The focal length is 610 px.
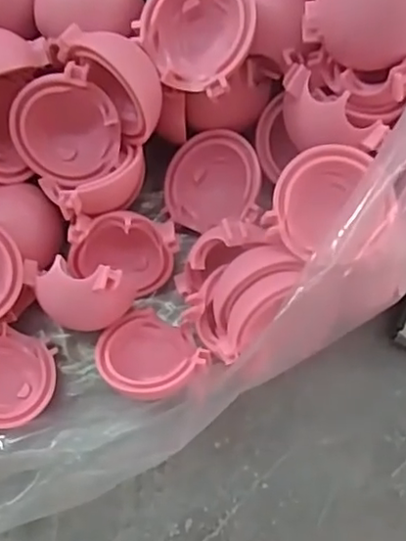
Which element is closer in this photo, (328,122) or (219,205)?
(328,122)

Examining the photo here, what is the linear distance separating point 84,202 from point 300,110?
0.202 feet

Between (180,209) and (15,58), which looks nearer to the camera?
(15,58)

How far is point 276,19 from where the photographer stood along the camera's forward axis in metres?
0.17

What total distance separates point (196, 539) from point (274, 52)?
139 millimetres

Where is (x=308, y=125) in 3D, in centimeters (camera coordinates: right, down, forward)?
(2.7, -3.7, 17.0)

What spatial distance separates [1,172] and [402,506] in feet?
0.50

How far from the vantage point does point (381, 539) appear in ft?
0.58

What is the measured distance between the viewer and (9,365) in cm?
17.9

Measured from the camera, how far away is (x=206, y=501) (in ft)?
0.58

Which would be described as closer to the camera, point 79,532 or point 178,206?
point 79,532

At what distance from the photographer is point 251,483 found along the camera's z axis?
0.589 ft

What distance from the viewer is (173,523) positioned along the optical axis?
175 millimetres

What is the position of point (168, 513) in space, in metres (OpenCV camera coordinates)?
(-0.010, 0.073, 0.176)

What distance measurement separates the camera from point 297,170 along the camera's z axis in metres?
0.16

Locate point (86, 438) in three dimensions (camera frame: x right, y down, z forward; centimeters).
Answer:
(-3.4, 4.9, 17.4)

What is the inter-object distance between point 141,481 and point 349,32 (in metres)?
0.13

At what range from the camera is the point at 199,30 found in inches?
6.94

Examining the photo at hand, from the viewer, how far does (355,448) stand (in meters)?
0.18

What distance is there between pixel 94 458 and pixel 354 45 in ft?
0.42

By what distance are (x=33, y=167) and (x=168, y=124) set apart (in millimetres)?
41
